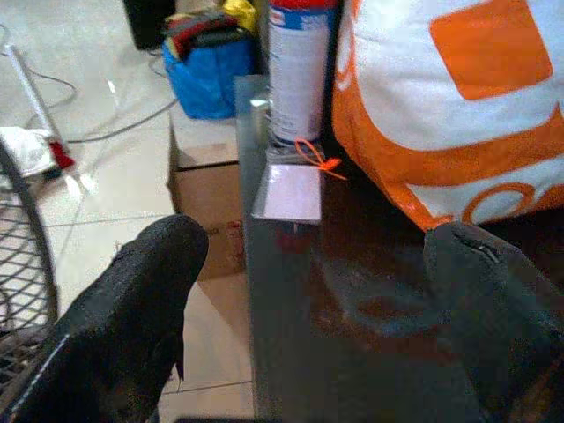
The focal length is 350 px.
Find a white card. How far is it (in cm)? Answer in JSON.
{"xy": [291, 190], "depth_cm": 36.3}
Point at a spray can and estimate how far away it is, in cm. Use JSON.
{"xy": [300, 62], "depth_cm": 34.5}
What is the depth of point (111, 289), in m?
0.065
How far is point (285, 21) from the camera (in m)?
0.321
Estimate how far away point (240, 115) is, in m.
0.476
